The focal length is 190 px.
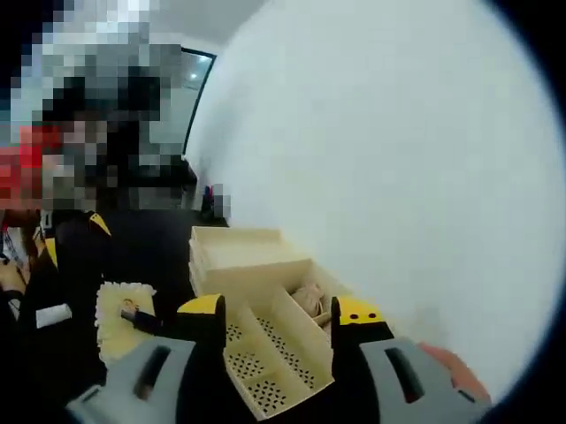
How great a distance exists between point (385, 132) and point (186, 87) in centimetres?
265.3

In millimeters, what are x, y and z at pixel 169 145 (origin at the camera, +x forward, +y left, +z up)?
(2087, 1513, 897)

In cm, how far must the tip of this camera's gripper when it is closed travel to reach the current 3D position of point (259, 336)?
18.9

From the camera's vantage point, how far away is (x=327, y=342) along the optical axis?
0.22 meters

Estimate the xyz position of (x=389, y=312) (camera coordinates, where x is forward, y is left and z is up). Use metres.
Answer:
(0.236, -0.177, -0.165)

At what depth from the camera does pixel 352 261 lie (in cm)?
31.0

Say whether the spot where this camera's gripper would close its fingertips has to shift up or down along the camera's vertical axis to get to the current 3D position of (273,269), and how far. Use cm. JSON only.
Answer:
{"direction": "down", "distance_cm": 4.7}

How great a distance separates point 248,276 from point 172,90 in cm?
270.0

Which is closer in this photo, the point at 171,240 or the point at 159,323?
the point at 159,323

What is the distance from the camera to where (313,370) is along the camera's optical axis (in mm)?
219

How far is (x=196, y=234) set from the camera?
323 mm

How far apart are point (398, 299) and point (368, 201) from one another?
6.80 inches

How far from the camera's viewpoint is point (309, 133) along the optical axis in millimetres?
419

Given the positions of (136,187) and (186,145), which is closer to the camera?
(136,187)

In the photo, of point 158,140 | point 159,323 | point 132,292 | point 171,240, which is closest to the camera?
point 159,323

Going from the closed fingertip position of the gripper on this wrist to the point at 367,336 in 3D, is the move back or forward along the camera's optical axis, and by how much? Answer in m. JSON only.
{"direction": "back", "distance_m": 0.068}

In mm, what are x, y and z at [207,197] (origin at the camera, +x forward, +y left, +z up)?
(701, 293, 56)

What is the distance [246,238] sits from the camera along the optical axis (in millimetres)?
381

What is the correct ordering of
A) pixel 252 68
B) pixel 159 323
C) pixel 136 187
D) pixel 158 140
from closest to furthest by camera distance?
pixel 159 323
pixel 252 68
pixel 136 187
pixel 158 140

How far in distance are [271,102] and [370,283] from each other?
60.8cm

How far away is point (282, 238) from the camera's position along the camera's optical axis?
0.44 meters

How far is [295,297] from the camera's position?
0.32 meters

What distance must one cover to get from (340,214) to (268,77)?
636 millimetres

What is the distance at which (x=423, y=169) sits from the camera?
218mm

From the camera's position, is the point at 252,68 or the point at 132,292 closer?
the point at 132,292

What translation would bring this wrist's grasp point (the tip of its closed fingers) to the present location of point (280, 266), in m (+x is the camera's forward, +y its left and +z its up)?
(0.196, 0.012, -0.042)

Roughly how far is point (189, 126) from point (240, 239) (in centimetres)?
241.2
